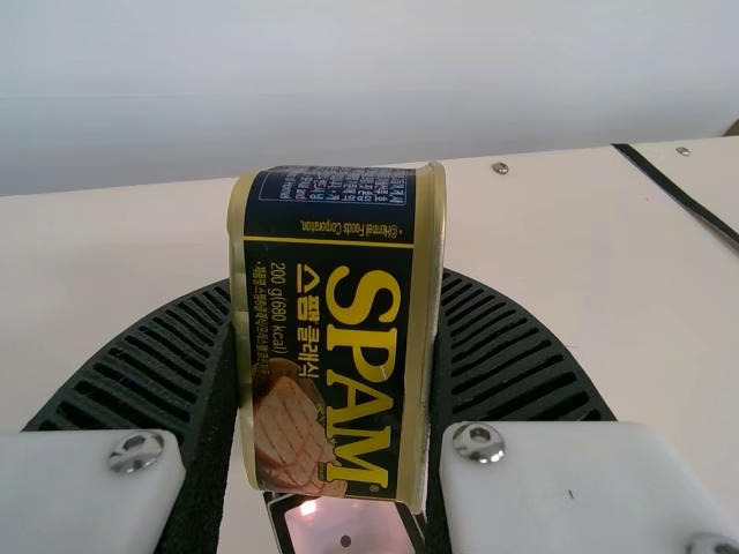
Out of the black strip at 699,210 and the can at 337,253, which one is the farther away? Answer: The black strip
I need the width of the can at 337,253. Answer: 45 mm
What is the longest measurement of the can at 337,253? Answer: 81 mm
